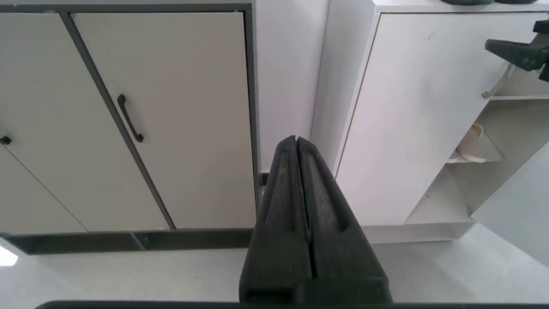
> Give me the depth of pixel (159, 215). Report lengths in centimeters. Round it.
About 76 centimeters.
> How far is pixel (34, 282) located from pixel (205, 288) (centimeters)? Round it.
About 52 centimeters.
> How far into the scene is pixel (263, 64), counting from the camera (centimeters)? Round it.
About 74 centimeters.
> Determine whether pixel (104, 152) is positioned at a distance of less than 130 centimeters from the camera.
Yes.
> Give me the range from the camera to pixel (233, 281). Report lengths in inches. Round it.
About 34 inches.
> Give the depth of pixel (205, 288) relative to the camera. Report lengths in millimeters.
About 858 millimeters.
